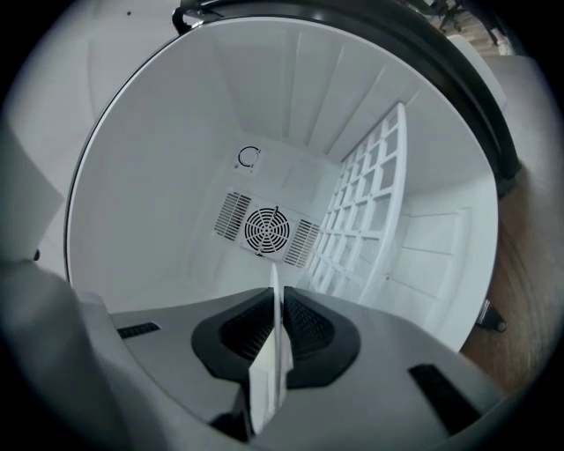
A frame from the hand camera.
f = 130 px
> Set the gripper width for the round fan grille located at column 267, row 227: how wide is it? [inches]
approximately 3.2 inches
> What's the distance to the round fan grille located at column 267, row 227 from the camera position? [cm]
approximately 23.4 centimeters
